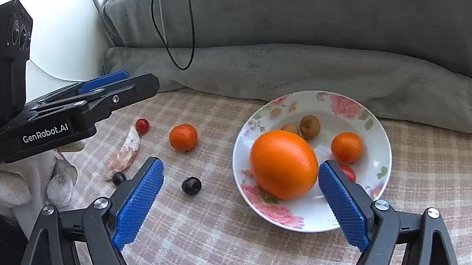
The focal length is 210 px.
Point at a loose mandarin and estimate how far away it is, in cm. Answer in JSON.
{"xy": [183, 137], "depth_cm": 27.5}
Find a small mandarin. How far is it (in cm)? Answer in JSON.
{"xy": [347, 147], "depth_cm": 19.8}
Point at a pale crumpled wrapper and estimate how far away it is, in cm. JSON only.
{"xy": [124, 152], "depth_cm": 29.1}
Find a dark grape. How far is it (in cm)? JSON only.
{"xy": [191, 185], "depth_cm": 23.1}
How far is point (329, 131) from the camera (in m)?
0.248
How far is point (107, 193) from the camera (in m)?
0.259
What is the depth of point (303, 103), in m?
0.269
